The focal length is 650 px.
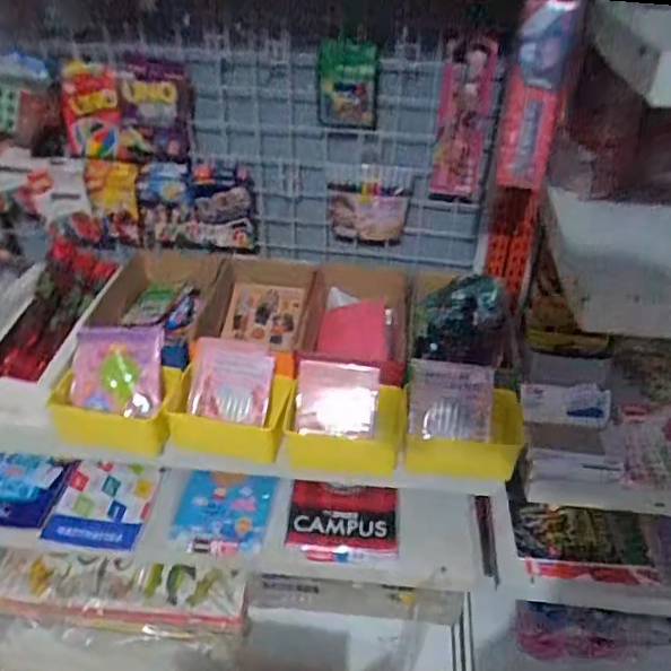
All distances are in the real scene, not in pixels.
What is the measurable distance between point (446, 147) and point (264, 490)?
638 millimetres

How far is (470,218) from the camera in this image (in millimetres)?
1077

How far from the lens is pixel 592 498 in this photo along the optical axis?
35.27 inches

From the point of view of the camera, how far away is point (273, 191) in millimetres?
1048

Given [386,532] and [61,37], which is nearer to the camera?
[61,37]

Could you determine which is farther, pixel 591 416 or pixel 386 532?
pixel 386 532

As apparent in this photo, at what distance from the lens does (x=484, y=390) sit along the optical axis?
88.8cm

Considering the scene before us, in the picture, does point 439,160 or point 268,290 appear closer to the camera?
point 439,160

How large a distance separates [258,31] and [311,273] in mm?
429

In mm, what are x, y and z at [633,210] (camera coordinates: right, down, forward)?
(385, -162, 839)

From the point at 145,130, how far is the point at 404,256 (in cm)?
46.1

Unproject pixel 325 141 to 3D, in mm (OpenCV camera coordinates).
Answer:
(-15, -294, 983)

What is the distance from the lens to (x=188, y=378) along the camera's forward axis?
36.04 inches

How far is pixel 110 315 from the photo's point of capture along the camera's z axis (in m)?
1.03

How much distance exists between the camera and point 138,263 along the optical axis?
44.27 inches

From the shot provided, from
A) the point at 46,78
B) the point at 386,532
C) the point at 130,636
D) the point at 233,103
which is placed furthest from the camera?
the point at 130,636

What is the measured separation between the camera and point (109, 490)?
43.96 inches

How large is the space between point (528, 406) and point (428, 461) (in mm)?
204

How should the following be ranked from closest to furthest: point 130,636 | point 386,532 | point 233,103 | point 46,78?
point 46,78
point 233,103
point 386,532
point 130,636

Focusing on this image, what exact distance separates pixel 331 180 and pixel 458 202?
214 millimetres

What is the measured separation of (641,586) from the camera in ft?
3.42

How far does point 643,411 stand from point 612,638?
1.619ft

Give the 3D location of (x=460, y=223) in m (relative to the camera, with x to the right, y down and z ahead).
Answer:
(0.208, -0.187, 1.081)
